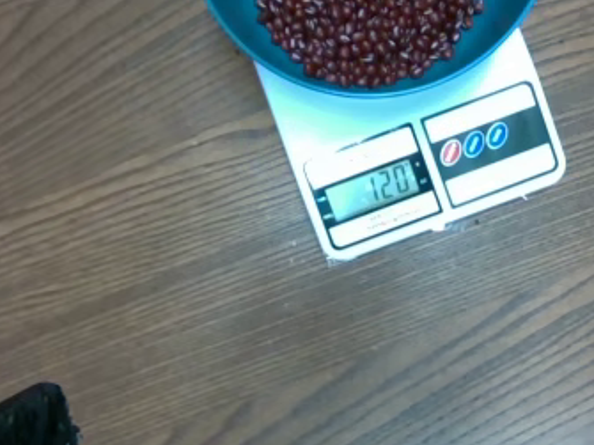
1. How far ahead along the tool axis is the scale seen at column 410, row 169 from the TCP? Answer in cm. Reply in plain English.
24.4 cm forward.
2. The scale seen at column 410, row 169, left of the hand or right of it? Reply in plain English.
Right, I think.
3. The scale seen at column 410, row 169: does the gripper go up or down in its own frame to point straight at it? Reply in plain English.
You'd move down.
